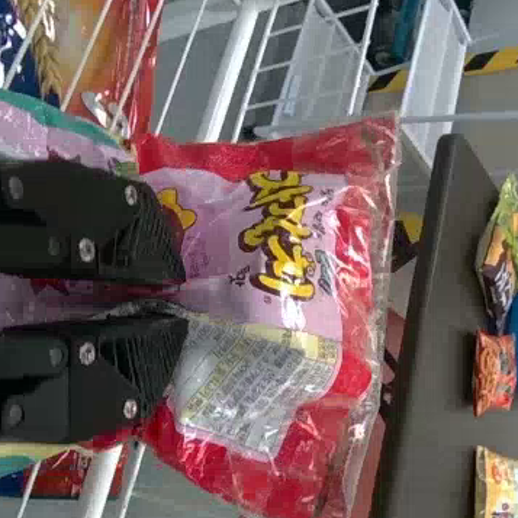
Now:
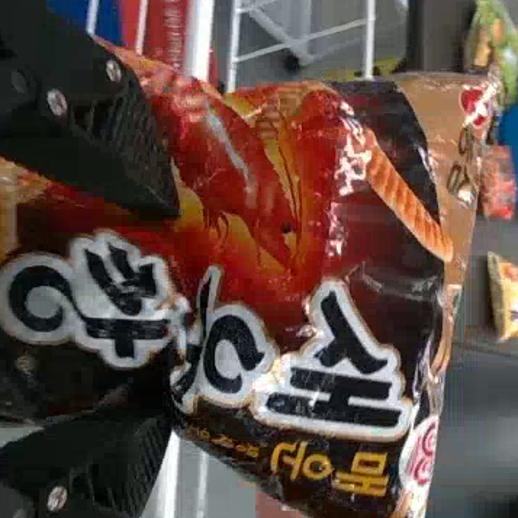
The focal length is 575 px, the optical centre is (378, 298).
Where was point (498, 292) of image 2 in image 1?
[482, 492]
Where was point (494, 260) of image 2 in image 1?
[482, 455]
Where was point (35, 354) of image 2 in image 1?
out of view
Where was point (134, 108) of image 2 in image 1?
moved
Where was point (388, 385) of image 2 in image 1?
out of view
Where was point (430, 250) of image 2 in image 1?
out of view
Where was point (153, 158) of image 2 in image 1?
moved
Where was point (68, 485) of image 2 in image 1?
on the gripper
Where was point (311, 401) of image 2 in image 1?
out of view
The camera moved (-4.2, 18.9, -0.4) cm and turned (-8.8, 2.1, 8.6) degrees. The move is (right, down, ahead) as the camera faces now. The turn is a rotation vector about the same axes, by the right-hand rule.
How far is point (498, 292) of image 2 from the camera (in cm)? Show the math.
Match in image 1: (482, 492)
Lens distortion: small
Without the rotation = (482, 492) rotated by (8.8, -2.1, -8.6) degrees = (477, 382)
Disparity in y = 382 − 292 = 90 px
Pixels from centre = 382 − 298 = 84 px
Depth = (focal length × move down − pixels from centre × move ahead) / disparity = (575 × 18.9 − 84 × (-0.4)) / 90 = (10867.5 − (-33.6)) / 90 = 10901.1 / 90 = 121.1 cm
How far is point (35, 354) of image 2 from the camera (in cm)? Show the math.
Match in image 1: out of view, so can't triangulate
Depth ≈ 15.4 cm
